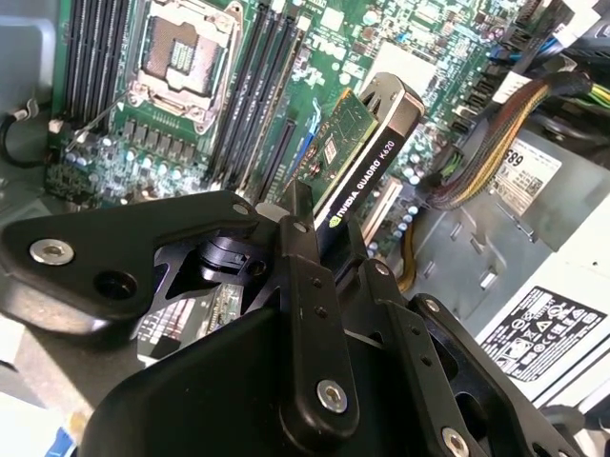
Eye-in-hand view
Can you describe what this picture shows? A black robotic gripper reaches into an open computer, with its fingers at a graphics card above a green circuit board.
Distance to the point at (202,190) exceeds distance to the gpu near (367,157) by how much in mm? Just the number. 208
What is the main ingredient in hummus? Chickpeas
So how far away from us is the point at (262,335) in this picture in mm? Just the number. 78
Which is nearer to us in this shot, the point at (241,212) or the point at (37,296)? point at (37,296)
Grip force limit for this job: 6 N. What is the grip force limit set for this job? 6 N
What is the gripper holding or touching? A graphics card
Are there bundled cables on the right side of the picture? Yes, there are
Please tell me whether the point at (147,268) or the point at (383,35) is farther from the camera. point at (383,35)
